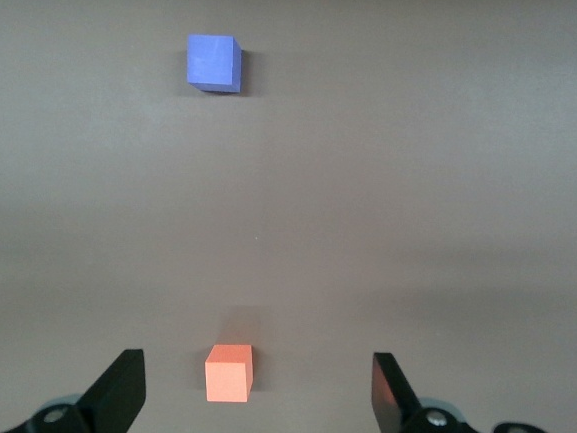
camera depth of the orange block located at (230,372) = 57 cm
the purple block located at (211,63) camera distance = 50 cm
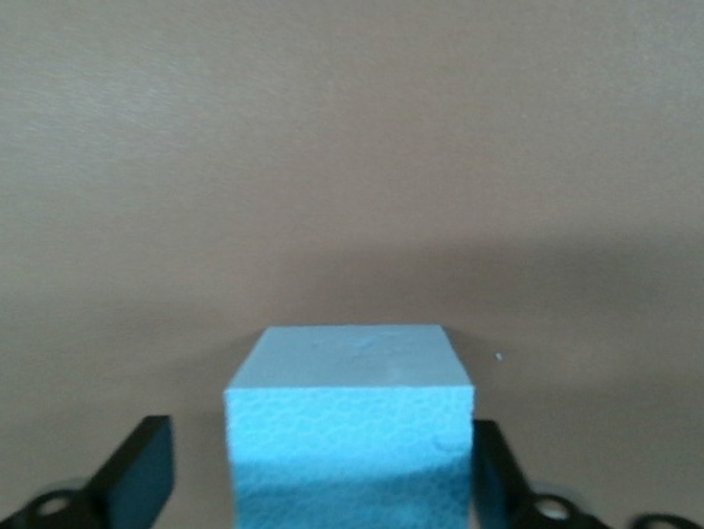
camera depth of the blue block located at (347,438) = 13 cm
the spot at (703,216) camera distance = 18 cm
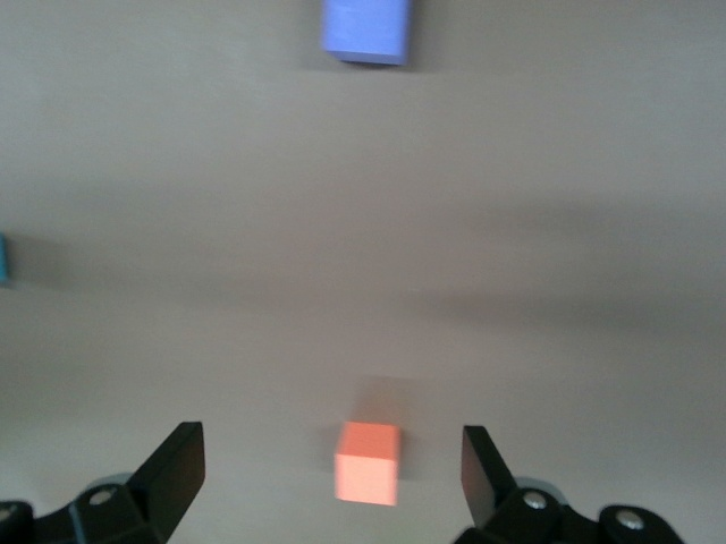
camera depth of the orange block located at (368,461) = 47 cm
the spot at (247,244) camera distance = 47 cm
